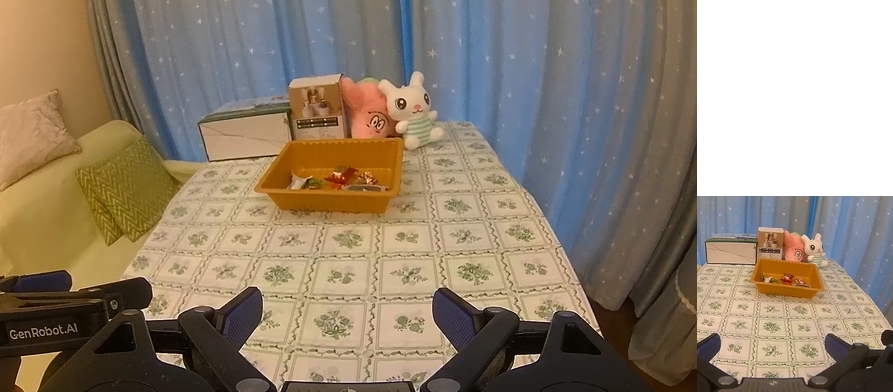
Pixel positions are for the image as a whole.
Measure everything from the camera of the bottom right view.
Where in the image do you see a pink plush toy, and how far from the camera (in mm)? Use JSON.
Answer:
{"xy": [794, 251], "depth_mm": 842}

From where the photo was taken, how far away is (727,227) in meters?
1.026

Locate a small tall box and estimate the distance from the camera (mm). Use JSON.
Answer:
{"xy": [771, 246], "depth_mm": 802}

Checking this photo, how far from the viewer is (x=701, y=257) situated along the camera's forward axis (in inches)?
47.25

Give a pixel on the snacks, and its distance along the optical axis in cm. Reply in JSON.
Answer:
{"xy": [787, 280], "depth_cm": 68.1}

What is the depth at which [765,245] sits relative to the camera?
79.2cm

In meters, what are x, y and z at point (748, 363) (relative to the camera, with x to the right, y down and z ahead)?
(-0.112, 0.176, 0.362)

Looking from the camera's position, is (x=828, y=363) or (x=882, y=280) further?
(x=882, y=280)

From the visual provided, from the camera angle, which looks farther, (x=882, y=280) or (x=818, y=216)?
(x=882, y=280)

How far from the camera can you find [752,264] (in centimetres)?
81.0

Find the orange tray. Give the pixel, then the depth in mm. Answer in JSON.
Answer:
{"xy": [788, 291], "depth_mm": 607}

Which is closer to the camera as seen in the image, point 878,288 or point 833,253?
point 833,253

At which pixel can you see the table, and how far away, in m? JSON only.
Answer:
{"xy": [777, 327], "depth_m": 0.483}

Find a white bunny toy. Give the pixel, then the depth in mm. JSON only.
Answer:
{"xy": [814, 251], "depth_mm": 825}

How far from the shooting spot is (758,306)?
1.808 ft

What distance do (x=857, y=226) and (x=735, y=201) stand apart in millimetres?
864

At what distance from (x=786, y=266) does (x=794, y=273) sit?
2.14 inches

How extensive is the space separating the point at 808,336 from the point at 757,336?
15.3cm

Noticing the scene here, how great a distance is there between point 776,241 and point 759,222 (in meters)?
0.362

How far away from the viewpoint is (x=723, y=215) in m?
0.972

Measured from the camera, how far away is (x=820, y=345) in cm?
44.8

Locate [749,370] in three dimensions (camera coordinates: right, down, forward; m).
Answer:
(-0.106, 0.188, 0.345)

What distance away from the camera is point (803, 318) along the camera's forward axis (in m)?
0.535
